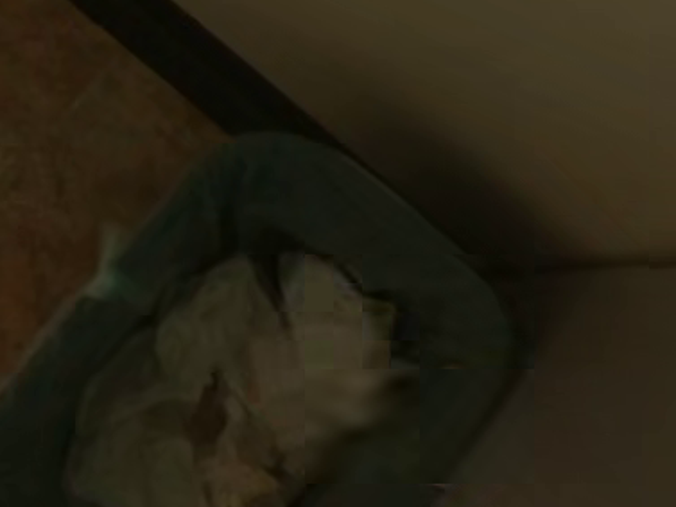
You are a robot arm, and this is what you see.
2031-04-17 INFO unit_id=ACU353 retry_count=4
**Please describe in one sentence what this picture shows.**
The dim, blurry picture shows a bin with a dark liner holding pale, crumpled material, standing on a reddish-brown floor near a wall.

**How far are the bin at (454, 334) and the spot at pixel (284, 81) from each other?**
About 32.5 centimeters.

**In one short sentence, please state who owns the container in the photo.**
The photo does not reveal who owns the container.

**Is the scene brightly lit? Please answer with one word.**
No

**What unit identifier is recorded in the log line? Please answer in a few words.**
The identifier is ACU353.

